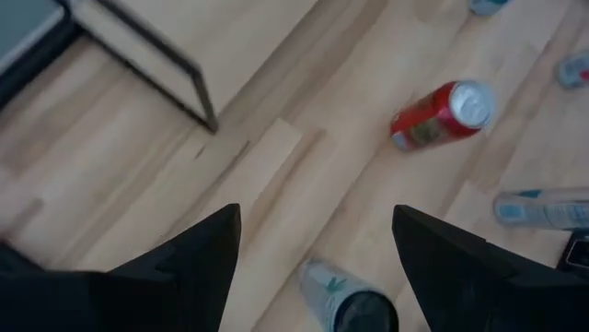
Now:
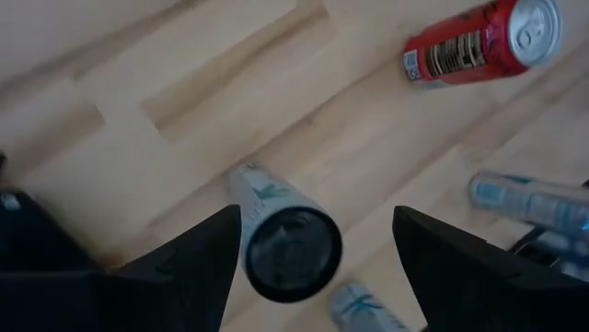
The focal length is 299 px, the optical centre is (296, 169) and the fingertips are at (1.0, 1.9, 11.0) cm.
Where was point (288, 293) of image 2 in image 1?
out of view
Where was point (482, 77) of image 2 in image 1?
[453, 139]
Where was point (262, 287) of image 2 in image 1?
out of view
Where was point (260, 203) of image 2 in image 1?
[331, 297]
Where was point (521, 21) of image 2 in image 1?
[460, 102]
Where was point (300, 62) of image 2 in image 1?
[319, 170]
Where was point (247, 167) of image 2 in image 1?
[309, 263]
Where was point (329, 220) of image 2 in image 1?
[382, 296]
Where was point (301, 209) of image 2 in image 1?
[359, 293]
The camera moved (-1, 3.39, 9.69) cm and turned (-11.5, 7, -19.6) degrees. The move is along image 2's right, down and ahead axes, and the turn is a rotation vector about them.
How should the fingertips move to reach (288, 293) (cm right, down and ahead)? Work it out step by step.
Same point in image 1: out of view, so can't triangulate
Depth ≈ 16.0 cm
Right of the camera = (x - centre x) * depth / focal length = (288 - 296) * 16.0 / 299 = -0.4 cm
Down from the camera = (y - centre y) * depth / focal length = (293 - 169) * 16.0 / 299 = 6.6 cm
Offset = (right, down, depth) - fingertips = (-0.4, 6.6, 16.0) - (1.0, 1.9, 11.0) = (-1.4, 4.7, 5.0) cm
Would the fingertips close on that exact spot? no
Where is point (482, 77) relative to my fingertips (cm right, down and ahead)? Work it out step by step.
Same point in image 1: (453, 139)
Lens distortion: small
With the camera's turn undone = (453, 139) rotated by (11.5, -7, 19.6) degrees = (423, 129)
Disparity in x = 423 - 482 = -59 px
Pixels from centre = 423 - 296 = 127 px
Depth = (focal length * move right - pixels from centre * move ahead) / disparity = (299 * (-1) - 127 * 9.69) / (-59) = (-299 - 1230.63) / (-59) = -1529.63 / (-59) = 25.9 cm
Right of the camera ≈ 16.3 cm
Down from the camera ≈ -8.0 cm
Offset = (right, down, depth) - fingertips = (16.3, -8.0, 25.9) - (1.0, 1.9, 11.0) = (15.3, -9.9, 14.9) cm
Would the fingertips close on that exact spot? no
